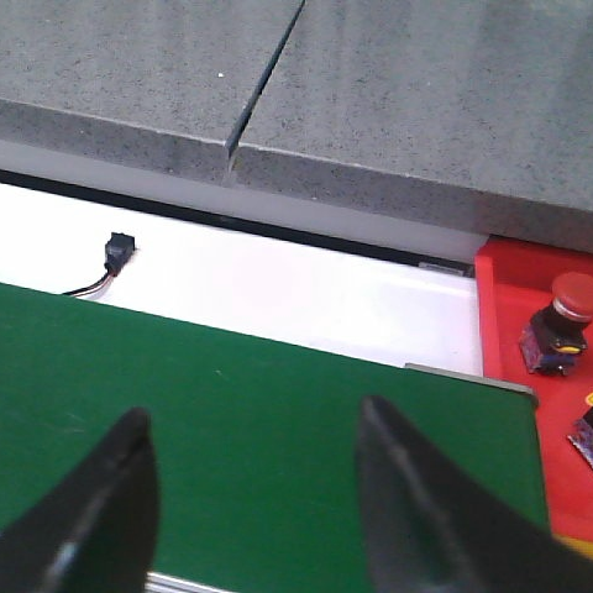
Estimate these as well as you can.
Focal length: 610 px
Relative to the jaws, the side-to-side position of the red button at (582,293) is 0.221 m to the right.
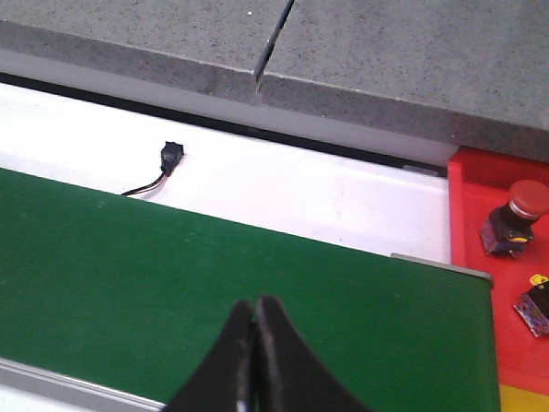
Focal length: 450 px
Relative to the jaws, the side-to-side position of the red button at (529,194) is 0.233 m to the right.
